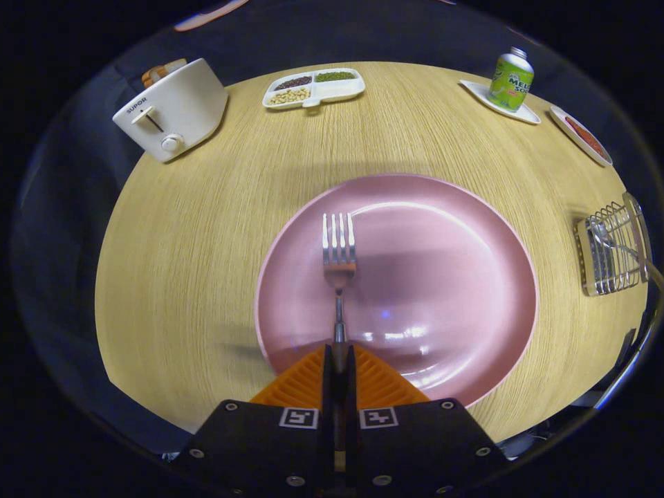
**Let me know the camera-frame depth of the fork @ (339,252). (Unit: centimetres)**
Roughly 17.6 centimetres.

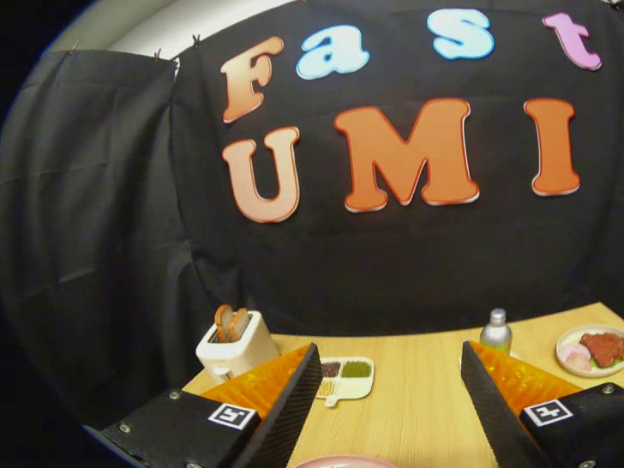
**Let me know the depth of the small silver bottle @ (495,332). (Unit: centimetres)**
Roughly 38.1 centimetres.

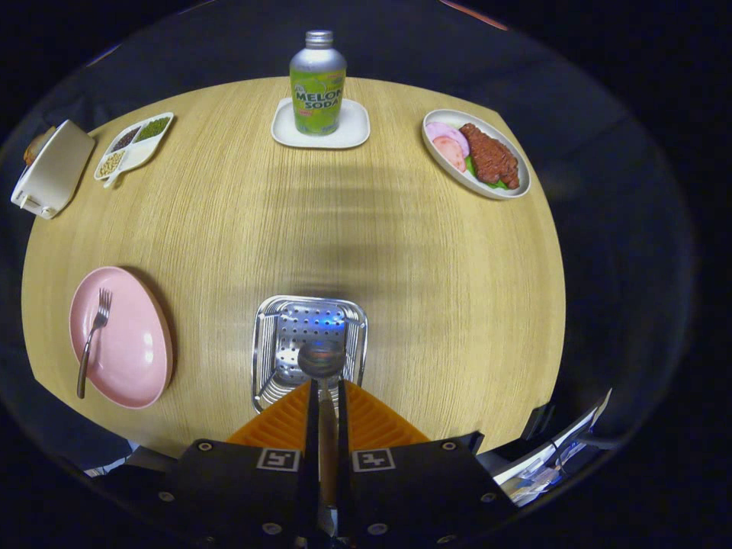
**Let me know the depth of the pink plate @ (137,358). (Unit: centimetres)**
Roughly 19.5 centimetres.

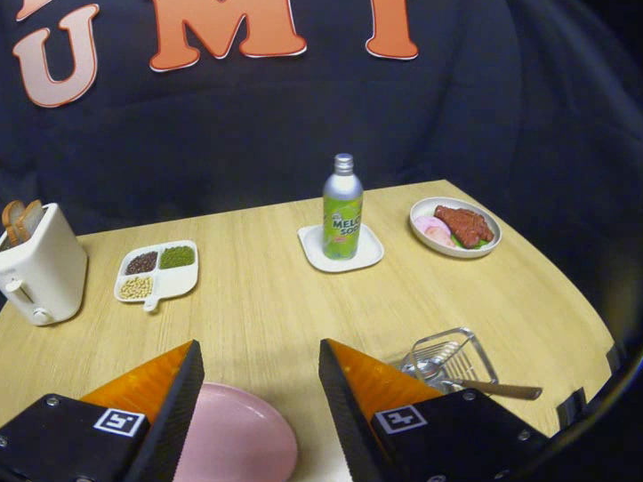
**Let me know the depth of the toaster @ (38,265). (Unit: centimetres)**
Roughly 27.5 centimetres.

